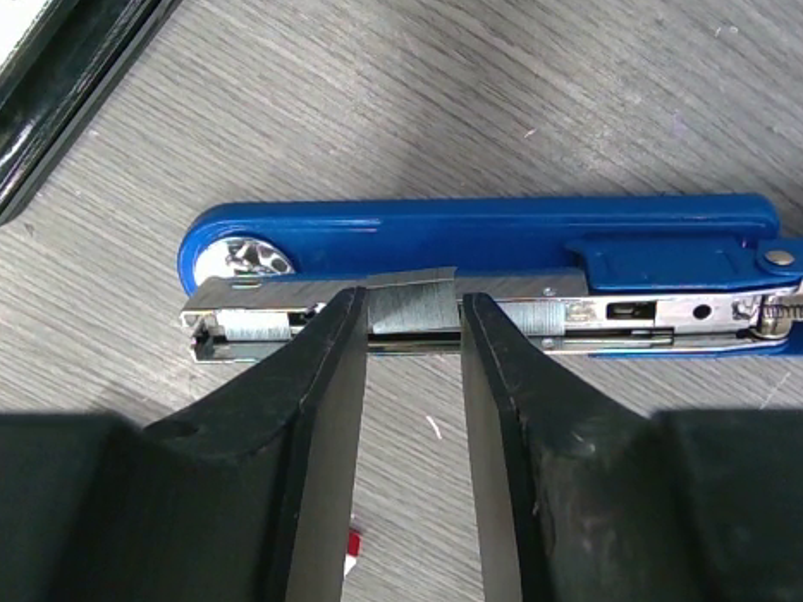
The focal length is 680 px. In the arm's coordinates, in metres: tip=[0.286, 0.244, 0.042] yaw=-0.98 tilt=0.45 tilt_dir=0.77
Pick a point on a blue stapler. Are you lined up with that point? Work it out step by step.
Blue stapler: pixel (597, 276)
Where the gripper would land: (415, 290)
Offset right in the image ≈ 0.041 m
Offset up in the image ≈ 0.007 m
Image right, in the arm's axes = (cos(yaw), sin(yaw)) = (cos(-0.98), sin(-0.98)) = (0.557, -0.830)
Image up, in the arm's axes = (-sin(yaw), cos(yaw)) = (0.830, 0.557)
Move = offset right × image right + offset up × image up = 0.041 × (0.557, -0.830) + 0.007 × (0.830, 0.557) = (0.029, -0.030) m
Goal = tip + move = (0.286, 0.244) + (0.029, -0.030) = (0.315, 0.214) m
Length of the move = √(0.029² + (-0.030)²) = 0.042 m
Lined up (within 0.02 m)? 0.042 ≥ 0.02, so no
